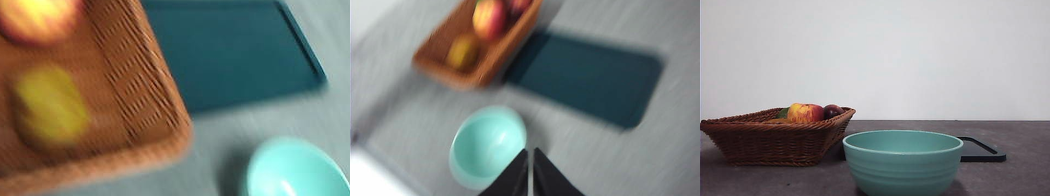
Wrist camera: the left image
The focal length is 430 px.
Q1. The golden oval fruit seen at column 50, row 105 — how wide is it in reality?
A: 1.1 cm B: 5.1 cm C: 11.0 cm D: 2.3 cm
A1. B

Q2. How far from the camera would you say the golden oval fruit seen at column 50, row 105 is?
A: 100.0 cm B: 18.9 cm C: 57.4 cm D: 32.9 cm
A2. D

